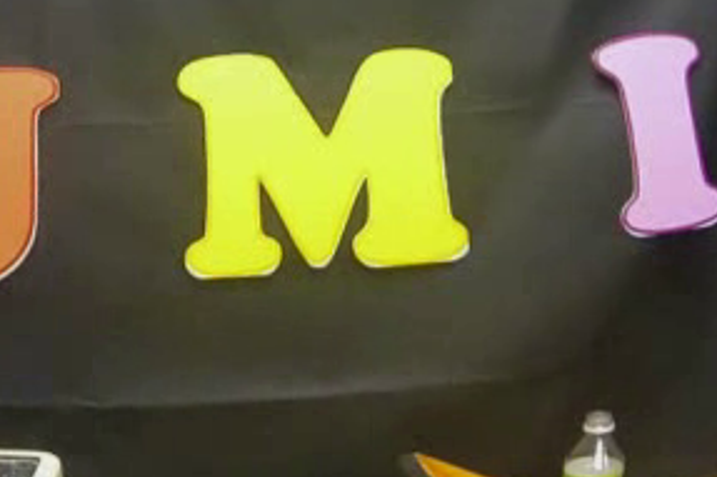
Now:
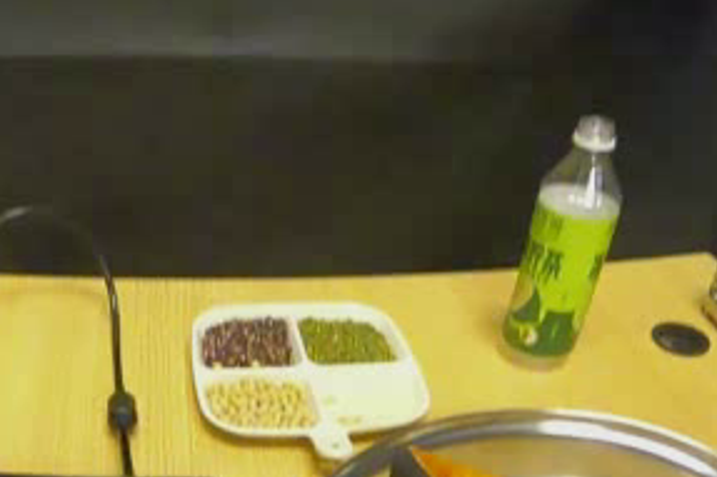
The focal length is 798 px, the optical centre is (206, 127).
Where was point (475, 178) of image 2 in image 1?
[528, 457]
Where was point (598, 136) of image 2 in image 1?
[600, 423]
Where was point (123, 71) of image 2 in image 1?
[258, 409]
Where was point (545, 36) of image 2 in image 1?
[577, 342]
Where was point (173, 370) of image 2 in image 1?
out of view
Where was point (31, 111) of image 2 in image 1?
[189, 441]
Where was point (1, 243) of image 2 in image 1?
out of view
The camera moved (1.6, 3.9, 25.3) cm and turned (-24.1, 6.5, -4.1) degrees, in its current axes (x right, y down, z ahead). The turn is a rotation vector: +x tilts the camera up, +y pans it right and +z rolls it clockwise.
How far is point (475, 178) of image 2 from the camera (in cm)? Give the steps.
Same point in image 1: (528, 457)
Lens distortion: too large to triangulate
Estimated depth ≈ 78.9 cm
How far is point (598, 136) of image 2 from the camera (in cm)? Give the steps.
Same point in image 1: (600, 423)
Lens distortion: too large to triangulate
Estimated depth ≈ 49.1 cm
